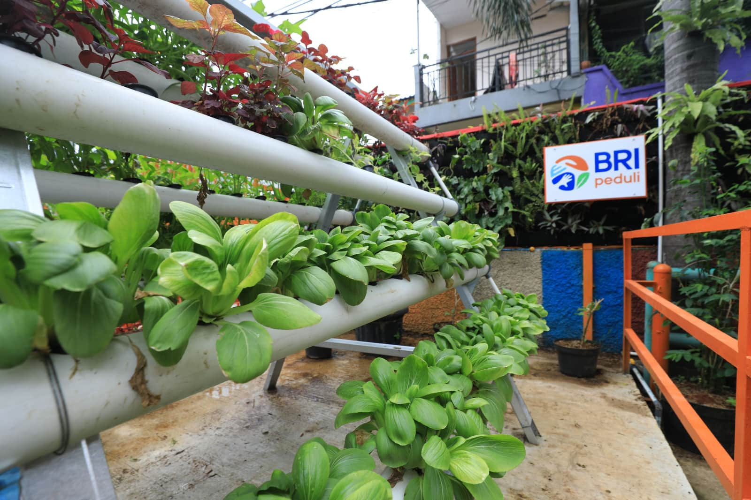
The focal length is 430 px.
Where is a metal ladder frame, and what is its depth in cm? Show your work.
Position in the image: (408, 351)
Opposite edges: (336, 195), (532, 443)
Span in the image = √((532 - 336)² + (443 - 195)²) = 316 px
Actual span ≈ 132.7 cm
Distance from the camera = focal length × actual span / span in the image = 430 × 132.7 / 316 = 180.6 cm
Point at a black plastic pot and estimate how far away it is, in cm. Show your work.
Position in the image: (709, 417)
Opposite edges: (662, 423), (734, 428)
Span in the image = √((734 - 662)² + (428 - 423)²) = 72 px
Actual span ≈ 32.6 cm
Distance from the camera = focal length × actual span / span in the image = 430 × 32.6 / 72 = 194.7 cm
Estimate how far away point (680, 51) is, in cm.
271.5
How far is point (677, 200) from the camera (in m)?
2.618
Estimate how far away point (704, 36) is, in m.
2.589
